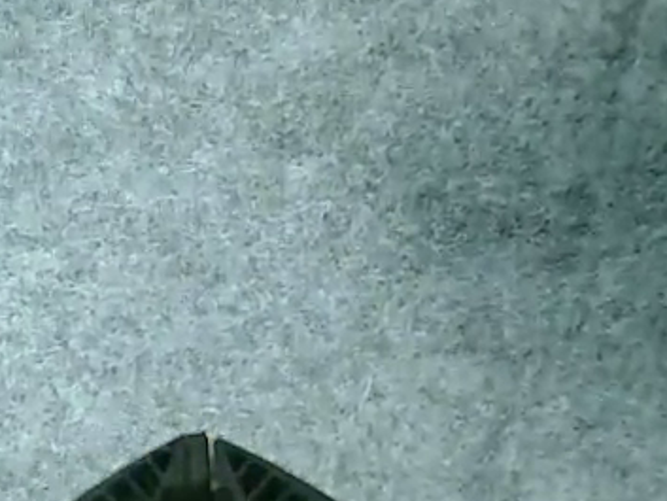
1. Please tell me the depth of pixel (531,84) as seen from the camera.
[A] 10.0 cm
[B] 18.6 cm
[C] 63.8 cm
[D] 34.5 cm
B
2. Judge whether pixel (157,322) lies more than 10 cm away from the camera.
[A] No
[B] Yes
B
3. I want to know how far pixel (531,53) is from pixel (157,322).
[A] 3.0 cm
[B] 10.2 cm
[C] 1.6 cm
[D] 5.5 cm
B
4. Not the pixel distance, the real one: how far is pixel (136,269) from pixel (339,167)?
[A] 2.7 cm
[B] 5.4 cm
B
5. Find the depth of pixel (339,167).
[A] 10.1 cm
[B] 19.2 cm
B
